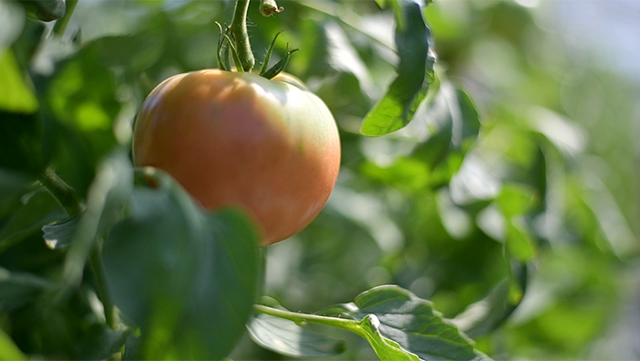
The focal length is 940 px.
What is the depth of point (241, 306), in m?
0.309
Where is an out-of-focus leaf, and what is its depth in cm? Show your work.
Pixel: (99, 214)
Edges: (62, 294), (124, 155)
Apparent size = √((124 − 62)² + (294 − 155)²) = 152 px
Real size ≈ 5.0 cm
Distance from the camera = focal length × real size ÷ apparent size = 940 × 5.0 ÷ 152 = 30.9 cm
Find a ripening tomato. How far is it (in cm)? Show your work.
Pixel: (242, 144)
Edges: (144, 106), (334, 181)
Apparent size = √((334 − 144)² + (181 − 106)²) = 204 px
Real size ≈ 8.0 cm
Distance from the camera = focal length × real size ÷ apparent size = 940 × 8.0 ÷ 204 = 36.9 cm
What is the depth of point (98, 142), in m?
0.389
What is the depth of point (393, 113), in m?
0.382
